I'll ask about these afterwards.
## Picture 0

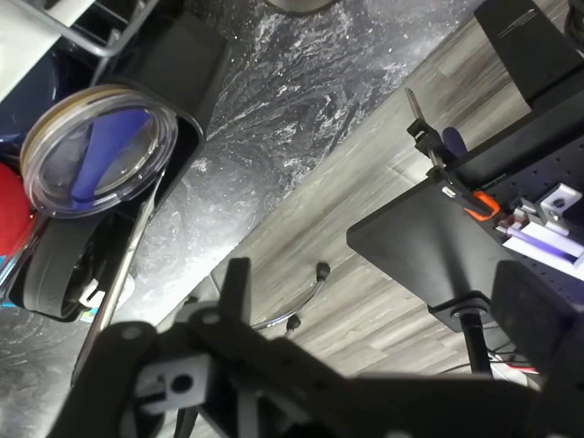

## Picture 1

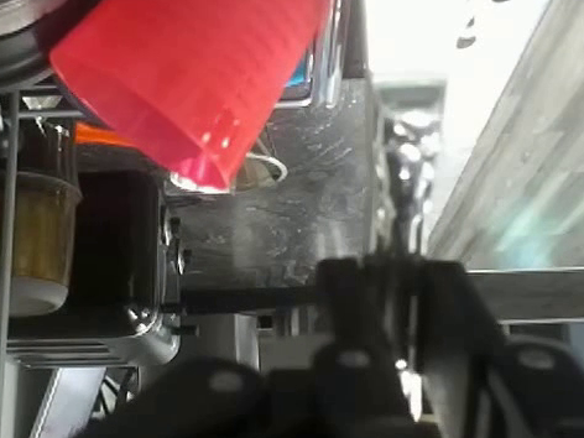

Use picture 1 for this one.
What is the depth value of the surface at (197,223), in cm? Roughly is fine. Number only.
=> 123
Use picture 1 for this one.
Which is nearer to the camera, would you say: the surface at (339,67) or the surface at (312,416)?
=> surface at (312,416)
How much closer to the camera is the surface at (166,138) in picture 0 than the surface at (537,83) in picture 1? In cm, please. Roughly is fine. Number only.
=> 262
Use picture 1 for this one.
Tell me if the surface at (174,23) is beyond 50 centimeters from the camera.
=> no
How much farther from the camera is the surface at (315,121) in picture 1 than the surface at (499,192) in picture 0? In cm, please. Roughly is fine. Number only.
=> 38
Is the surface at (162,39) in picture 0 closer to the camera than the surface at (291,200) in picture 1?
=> yes
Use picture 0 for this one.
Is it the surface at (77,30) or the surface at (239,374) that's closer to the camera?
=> surface at (239,374)
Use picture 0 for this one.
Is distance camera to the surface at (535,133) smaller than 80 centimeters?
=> yes
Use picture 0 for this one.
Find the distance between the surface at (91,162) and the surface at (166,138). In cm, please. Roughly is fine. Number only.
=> 5
